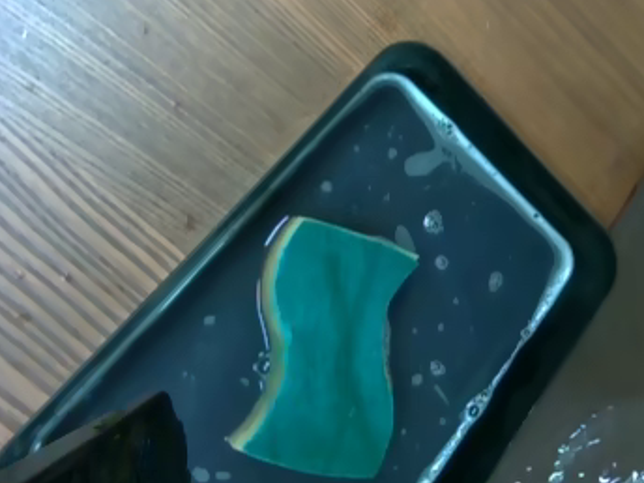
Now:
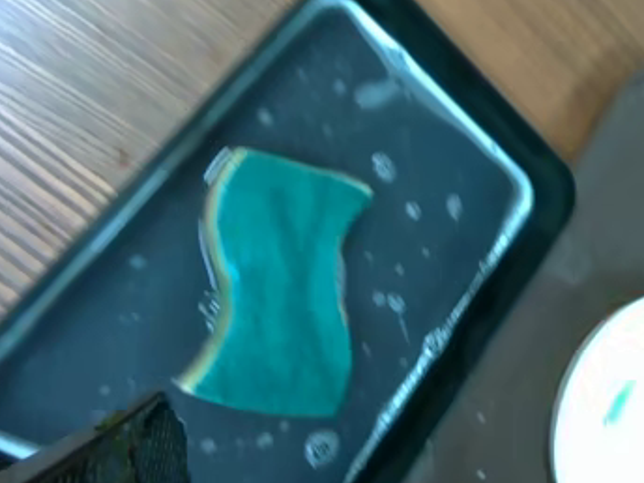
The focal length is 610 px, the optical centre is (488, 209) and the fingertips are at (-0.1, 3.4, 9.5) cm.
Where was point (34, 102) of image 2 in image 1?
[117, 171]
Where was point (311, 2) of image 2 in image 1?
[368, 80]
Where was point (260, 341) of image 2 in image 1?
[308, 402]
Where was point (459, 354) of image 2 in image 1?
[500, 420]
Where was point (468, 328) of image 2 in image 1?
[509, 394]
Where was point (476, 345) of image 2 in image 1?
[518, 412]
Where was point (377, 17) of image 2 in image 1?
[428, 92]
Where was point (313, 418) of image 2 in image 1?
[354, 480]
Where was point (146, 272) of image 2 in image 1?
[210, 332]
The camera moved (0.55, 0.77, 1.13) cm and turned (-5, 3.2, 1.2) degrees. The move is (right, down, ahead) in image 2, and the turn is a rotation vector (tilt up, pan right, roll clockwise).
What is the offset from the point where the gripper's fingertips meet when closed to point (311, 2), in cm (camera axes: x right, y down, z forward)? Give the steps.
In image 1: (368, 80)
Lens distortion: small
Without the rotation = (368, 80) rotated by (5, -3.2, -1.2) degrees = (326, 24)
Parallax in y = 24 - 2 = 22 px
Pixels from centre = 24 - 209 = -185 px
Depth = (focal length * move down - pixels from centre * move ahead) / parallax = (610 * 0.77 - (-185) * 1.13) / 22 = (469.7 - (-209.05)) / 22 = 678.75 / 22 = 30.9 cm
Right of the camera = (x - centre x) * depth / focal length = (311 - 488) * 30.9 / 610 = -9.0 cm
Down from the camera = (y - centre y) * depth / focal length = (2 - 209) * 30.9 / 610 = -10.5 cm
Offset = (right, down, depth) - fingertips = (-9.0, -10.5, 30.9) - (-0.1, 3.4, 9.5) = (-8.9, -13.9, 21.4) cm
Between the fingers? no
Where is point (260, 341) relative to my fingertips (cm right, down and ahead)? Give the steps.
In image 1: (308, 402)
Lens distortion: small
Without the rotation = (308, 402) rotated by (5, -3.2, -1.2) degrees = (279, 352)
Parallax in x = 279 - 260 = 19 px
Pixels from centre = 279 - 488 = -209 px
Depth = (focal length * move right - pixels from centre * move ahead) / parallax = (610 * 0.55 - (-209) * 1.13) / 19 = (335.5 - (-236.17)) / 19 = 571.67 / 19 = 30.1 cm
Right of the camera: about -11.4 cm
Down from the camera: about 6.6 cm
Offset = (right, down, depth) - fingertips = (-11.4, 6.6, 30.1) - (-0.1, 3.4, 9.5) = (-11.3, 3.2, 20.6) cm
Between the fingers? no
